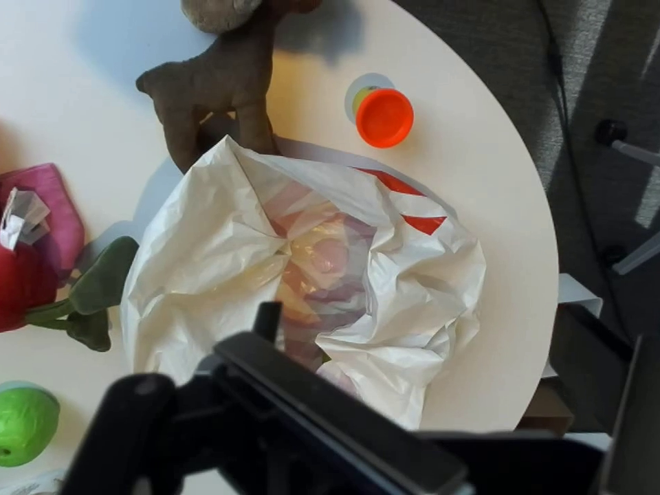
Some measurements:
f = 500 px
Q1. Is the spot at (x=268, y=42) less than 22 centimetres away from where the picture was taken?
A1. no

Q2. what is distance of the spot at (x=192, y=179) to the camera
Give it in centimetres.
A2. 41.2 centimetres

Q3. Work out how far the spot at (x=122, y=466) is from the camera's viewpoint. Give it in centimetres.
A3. 7.9 centimetres

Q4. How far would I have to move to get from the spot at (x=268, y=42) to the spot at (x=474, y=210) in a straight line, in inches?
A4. 11.5 inches

